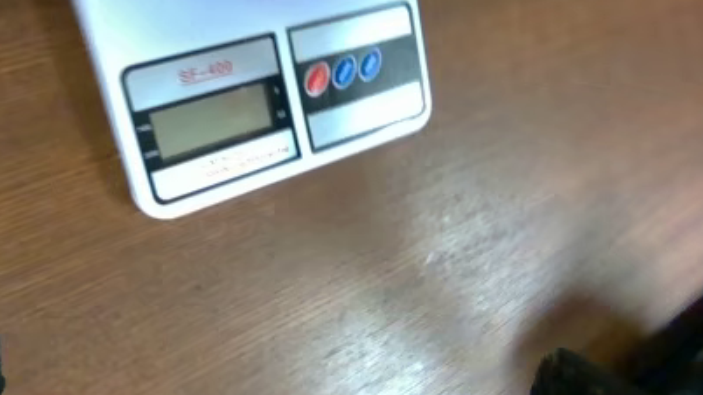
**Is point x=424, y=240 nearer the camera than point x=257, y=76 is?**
no

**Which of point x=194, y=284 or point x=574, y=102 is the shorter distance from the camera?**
point x=194, y=284

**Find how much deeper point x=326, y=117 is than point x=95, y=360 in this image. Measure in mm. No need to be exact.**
35

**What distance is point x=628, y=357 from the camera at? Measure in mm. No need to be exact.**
410

